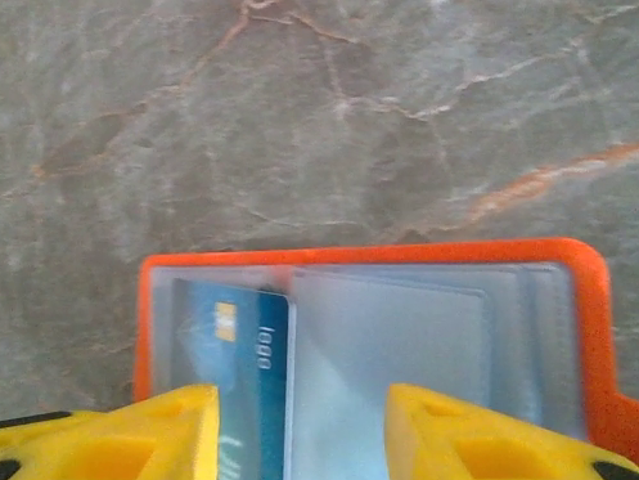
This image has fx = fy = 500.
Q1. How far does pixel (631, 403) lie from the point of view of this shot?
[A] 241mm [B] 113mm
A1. B

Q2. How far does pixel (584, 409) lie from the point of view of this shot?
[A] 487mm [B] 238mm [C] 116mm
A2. C

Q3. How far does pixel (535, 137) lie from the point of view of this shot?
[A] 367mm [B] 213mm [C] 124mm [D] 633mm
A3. C

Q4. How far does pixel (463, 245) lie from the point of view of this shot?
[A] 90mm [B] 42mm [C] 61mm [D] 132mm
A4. D

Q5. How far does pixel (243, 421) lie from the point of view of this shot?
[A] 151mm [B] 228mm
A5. A

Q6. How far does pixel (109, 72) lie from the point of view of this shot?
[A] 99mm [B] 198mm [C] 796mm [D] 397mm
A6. B

